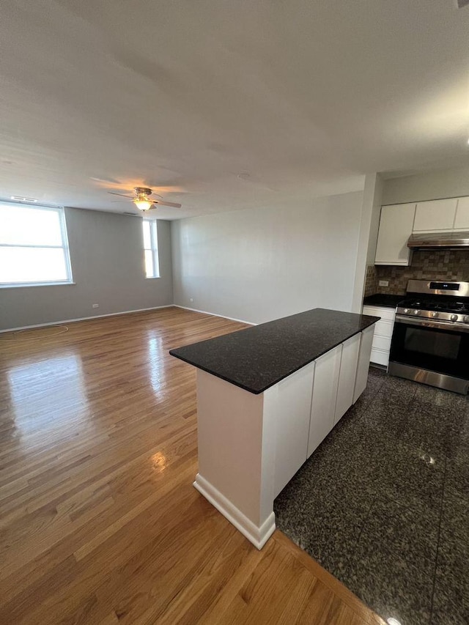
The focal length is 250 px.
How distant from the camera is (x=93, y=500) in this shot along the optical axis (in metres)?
1.56

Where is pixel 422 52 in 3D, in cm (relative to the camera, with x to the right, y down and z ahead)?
(94, -131, 124)

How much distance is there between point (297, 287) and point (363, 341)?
104 inches

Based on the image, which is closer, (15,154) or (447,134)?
(447,134)

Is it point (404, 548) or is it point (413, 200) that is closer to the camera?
point (404, 548)

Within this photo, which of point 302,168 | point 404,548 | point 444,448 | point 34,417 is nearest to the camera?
point 404,548

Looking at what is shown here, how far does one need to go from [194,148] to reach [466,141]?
2.47 metres

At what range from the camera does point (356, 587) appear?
114cm

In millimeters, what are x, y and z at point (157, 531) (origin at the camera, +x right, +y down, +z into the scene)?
(-429, 1216, 1375)

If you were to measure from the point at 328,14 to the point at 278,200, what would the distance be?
3.70 metres

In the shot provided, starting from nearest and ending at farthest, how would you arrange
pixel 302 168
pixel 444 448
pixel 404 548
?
pixel 404 548 < pixel 444 448 < pixel 302 168

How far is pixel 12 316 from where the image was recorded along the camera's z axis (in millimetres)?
4957

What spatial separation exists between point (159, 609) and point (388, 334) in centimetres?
330

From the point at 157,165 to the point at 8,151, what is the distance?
1.43 m

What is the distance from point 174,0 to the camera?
985 mm

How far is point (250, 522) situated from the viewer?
1343 millimetres

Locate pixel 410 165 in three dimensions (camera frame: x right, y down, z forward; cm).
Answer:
(200, -166, 281)

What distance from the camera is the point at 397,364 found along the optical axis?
10.3ft

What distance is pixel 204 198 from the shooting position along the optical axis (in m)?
4.45

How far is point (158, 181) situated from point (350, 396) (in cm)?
354

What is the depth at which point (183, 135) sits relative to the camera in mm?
2104

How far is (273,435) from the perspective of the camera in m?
1.27

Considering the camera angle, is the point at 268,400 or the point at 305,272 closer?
the point at 268,400
